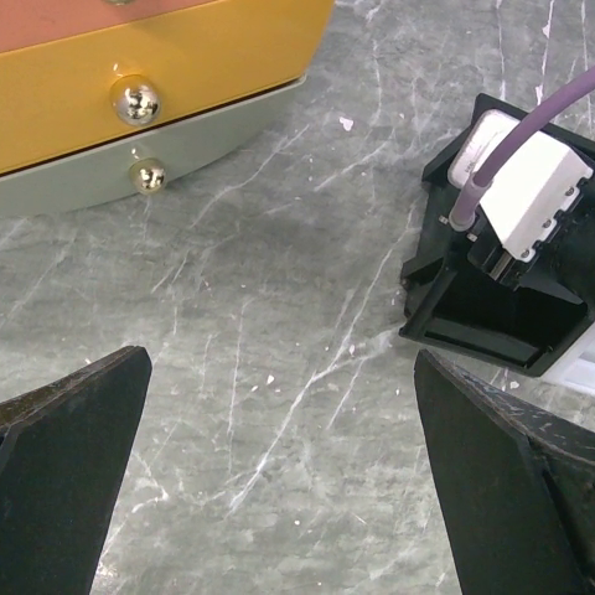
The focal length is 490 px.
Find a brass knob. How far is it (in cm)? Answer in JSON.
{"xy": [134, 98], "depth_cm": 22.0}
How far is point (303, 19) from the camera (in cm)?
24.5
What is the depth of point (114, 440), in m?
0.13
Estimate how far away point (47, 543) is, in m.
0.10
